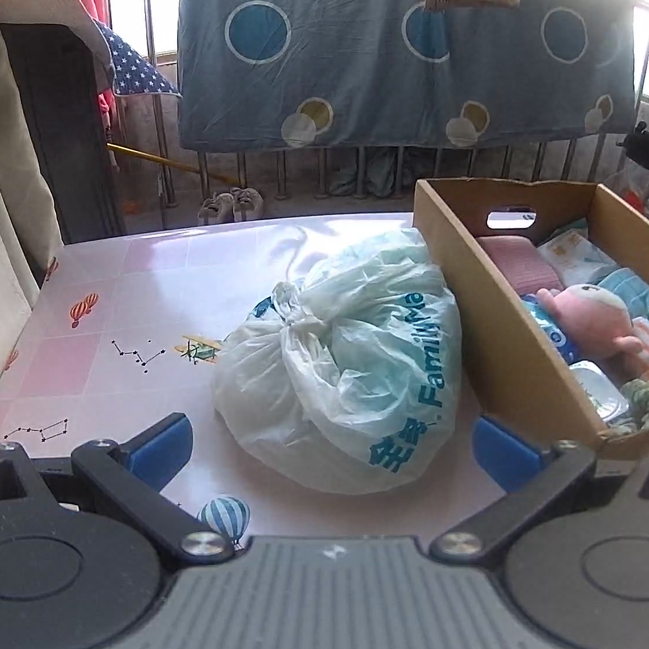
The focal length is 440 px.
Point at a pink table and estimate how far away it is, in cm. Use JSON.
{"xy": [96, 327], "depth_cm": 49.3}
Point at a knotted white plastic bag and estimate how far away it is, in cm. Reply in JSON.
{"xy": [346, 367], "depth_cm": 33.5}
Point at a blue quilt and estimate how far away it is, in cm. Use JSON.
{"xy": [405, 41], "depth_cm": 125.4}
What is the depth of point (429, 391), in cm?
31.3
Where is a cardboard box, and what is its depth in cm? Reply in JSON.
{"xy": [515, 338], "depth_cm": 30.3}
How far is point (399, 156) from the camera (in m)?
1.58
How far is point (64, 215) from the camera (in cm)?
70.9
